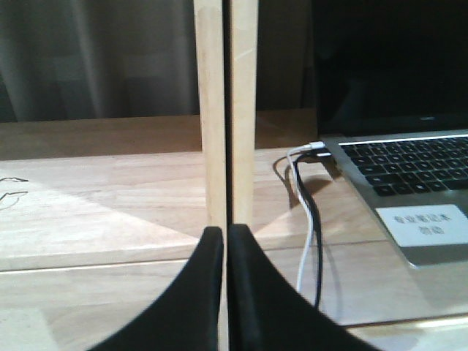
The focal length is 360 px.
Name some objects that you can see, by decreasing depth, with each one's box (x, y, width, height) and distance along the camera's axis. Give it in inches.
- gray curtain: [0, 0, 198, 121], 24.5 in
- silver laptop: [312, 0, 156, 266], 19.2 in
- white cable: [287, 142, 38, 150], 18.2 in
- black cable: [293, 153, 30, 155], 13.8 in
- wooden post: [230, 0, 28, 224], 9.6 in

